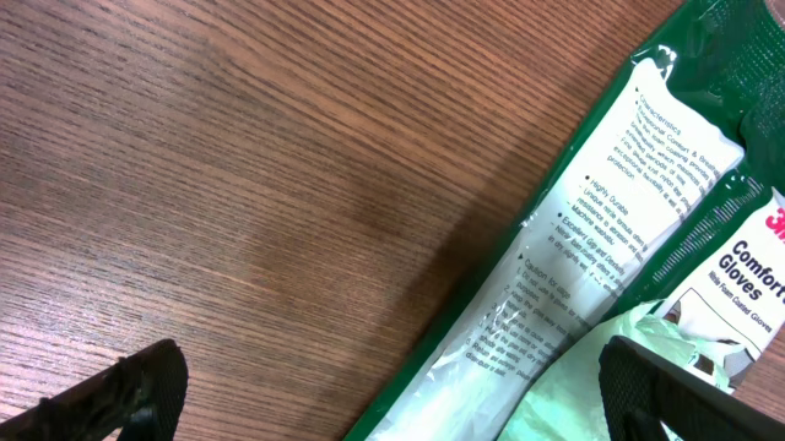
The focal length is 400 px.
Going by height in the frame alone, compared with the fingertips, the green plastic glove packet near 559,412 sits lower.
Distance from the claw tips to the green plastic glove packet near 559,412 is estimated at 9.1 centimeters.
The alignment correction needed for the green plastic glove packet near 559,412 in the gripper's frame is 6.3 centimeters to the right and 5.8 centimeters down.
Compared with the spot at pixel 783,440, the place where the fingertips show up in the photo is higher.
